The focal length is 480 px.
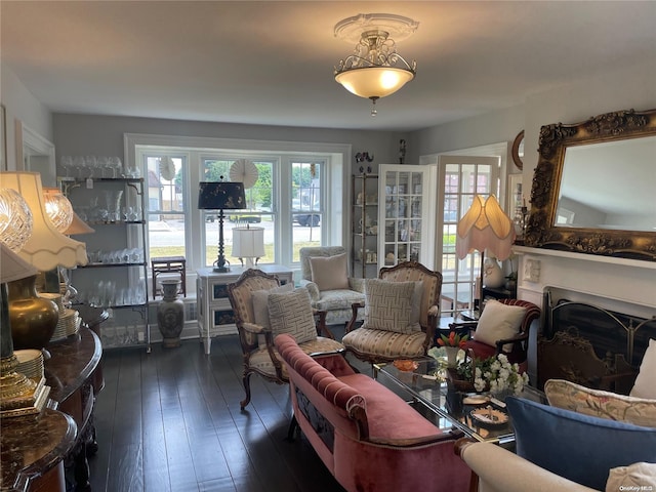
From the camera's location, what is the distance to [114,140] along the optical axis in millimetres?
5246

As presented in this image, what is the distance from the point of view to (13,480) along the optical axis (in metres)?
1.14

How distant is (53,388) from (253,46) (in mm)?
2032

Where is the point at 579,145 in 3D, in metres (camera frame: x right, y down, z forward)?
(1.89, -0.76, 3.62)

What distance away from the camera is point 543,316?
13.1 ft

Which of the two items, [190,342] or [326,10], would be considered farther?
[190,342]

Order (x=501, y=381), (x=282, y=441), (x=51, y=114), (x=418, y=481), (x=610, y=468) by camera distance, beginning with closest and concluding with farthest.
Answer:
(x=610, y=468), (x=418, y=481), (x=501, y=381), (x=282, y=441), (x=51, y=114)

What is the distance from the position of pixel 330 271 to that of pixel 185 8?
3829mm

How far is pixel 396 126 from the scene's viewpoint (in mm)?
5941

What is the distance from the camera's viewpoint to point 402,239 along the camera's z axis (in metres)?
6.07

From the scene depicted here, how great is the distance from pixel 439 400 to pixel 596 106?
2.45m

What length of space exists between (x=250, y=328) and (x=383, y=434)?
1438 mm

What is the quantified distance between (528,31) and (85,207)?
449cm

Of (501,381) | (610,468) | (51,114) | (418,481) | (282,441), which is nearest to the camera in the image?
(610,468)

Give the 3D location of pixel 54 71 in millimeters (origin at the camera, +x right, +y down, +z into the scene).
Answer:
(-1887, -1207, 3336)

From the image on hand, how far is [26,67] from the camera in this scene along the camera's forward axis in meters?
3.21

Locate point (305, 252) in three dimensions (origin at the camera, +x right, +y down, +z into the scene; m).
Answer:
(-0.26, 0.08, 5.80)

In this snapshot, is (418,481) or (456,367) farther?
(456,367)

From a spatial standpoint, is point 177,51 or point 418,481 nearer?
point 418,481

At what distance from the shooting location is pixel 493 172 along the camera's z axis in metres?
4.96

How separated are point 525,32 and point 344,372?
7.47 ft

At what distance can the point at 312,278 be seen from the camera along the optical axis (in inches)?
224

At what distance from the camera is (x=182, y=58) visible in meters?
3.01
